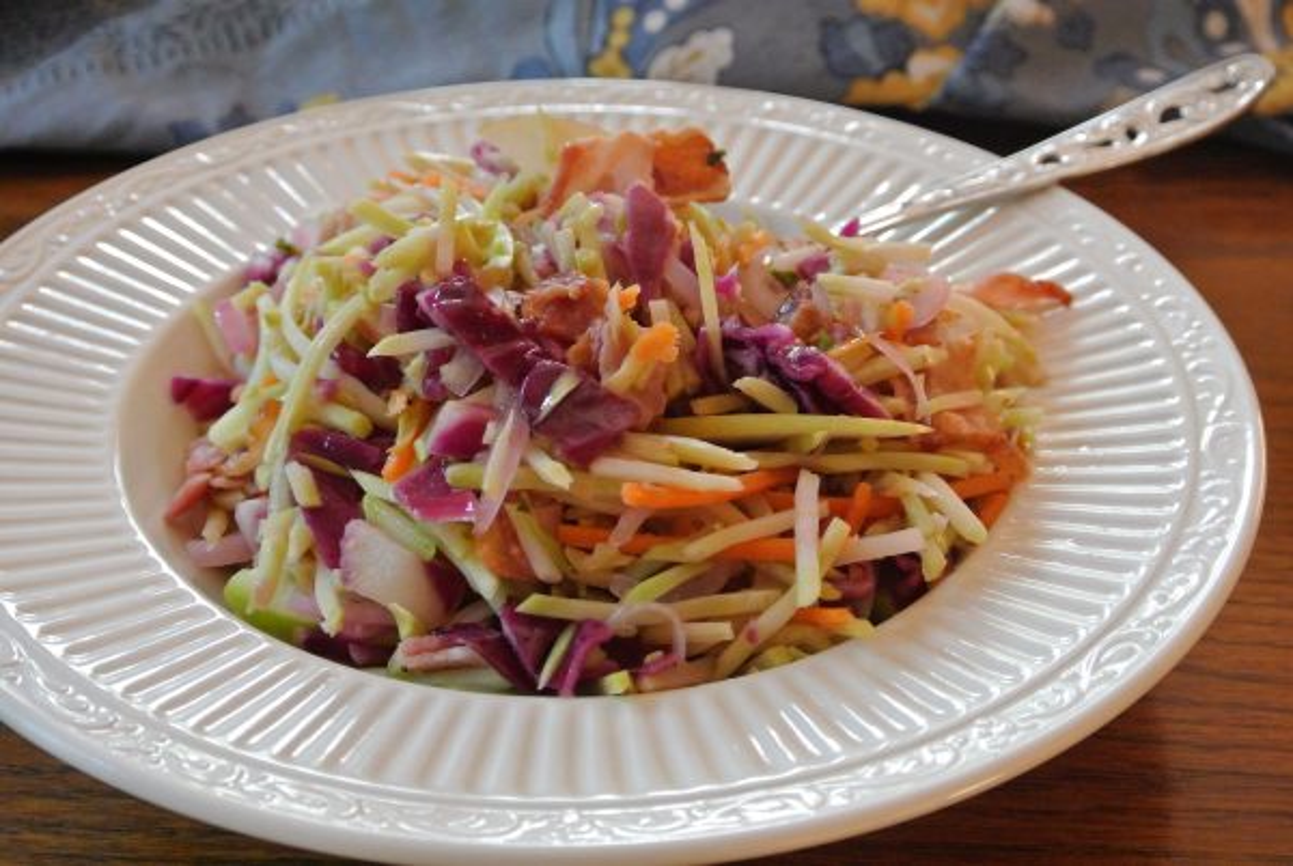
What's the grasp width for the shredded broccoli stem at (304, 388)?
Around 0.4 cm across.

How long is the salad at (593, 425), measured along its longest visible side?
Around 15.5 cm long.

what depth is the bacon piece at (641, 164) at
It's 44.3 cm away.

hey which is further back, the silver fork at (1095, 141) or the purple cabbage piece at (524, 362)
I'd go with the silver fork.

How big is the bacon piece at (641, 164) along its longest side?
It's about 3.5 cm long.

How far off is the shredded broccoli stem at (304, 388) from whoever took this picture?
It's about 40.7 cm away.

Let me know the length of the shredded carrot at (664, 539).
Around 4.2 cm long.

